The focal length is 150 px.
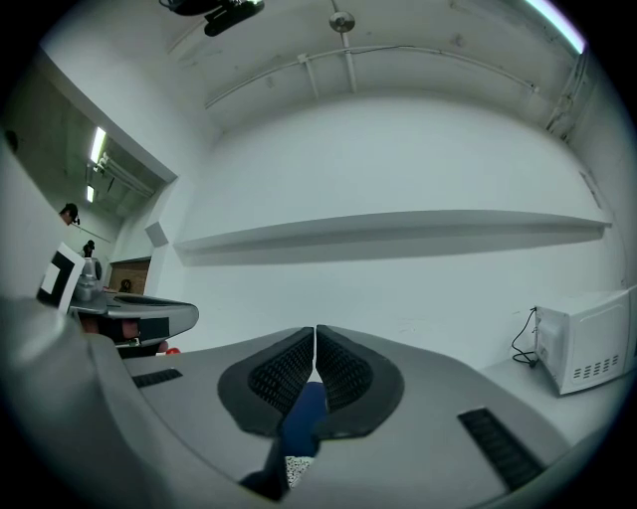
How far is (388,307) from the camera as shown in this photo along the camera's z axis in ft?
2.115

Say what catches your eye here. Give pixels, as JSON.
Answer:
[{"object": "chair", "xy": [304, 414]}]

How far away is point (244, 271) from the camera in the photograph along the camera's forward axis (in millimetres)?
901

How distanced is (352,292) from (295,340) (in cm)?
66.9

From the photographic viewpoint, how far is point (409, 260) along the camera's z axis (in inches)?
27.30

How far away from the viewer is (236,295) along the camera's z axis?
856 mm

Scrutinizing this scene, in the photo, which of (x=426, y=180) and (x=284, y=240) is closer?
(x=426, y=180)

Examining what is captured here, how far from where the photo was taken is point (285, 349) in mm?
73

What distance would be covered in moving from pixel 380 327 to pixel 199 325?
116.9 cm

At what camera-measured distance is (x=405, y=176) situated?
0.652 metres

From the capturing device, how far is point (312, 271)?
2.617 ft

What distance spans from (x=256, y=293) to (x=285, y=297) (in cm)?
19.2

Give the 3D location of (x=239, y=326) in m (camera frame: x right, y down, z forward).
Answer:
(-0.469, 0.443, 0.779)

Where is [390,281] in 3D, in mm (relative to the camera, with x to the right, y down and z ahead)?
(352, 145, 684)

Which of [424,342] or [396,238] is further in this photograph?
[396,238]

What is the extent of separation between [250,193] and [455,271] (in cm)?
125.6

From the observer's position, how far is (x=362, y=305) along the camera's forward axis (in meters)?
0.677
